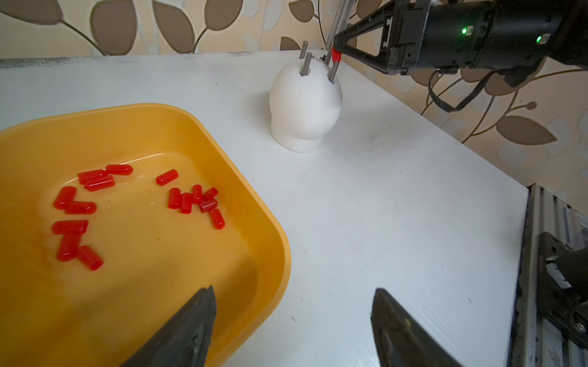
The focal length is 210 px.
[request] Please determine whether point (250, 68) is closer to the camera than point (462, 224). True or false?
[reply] False
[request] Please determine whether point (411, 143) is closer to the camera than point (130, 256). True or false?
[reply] False
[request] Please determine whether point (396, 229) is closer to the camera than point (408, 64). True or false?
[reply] False
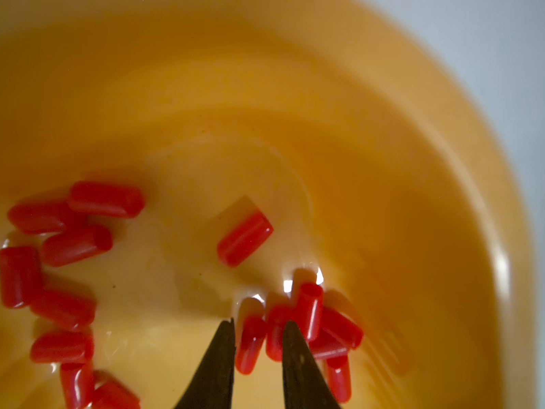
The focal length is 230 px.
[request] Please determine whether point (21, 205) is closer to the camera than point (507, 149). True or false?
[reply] True
